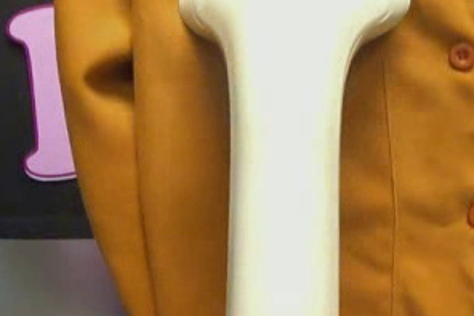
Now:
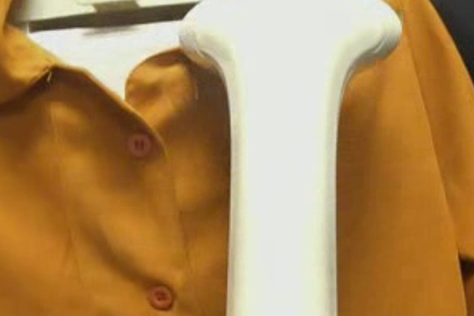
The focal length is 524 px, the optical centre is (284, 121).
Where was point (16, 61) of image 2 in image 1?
out of view
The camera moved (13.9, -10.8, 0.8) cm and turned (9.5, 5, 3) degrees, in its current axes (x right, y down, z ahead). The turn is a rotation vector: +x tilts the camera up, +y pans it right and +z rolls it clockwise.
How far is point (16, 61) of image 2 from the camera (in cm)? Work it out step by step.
Match in image 1: out of view, so can't triangulate
Depth by eye ≈ 26.7 cm
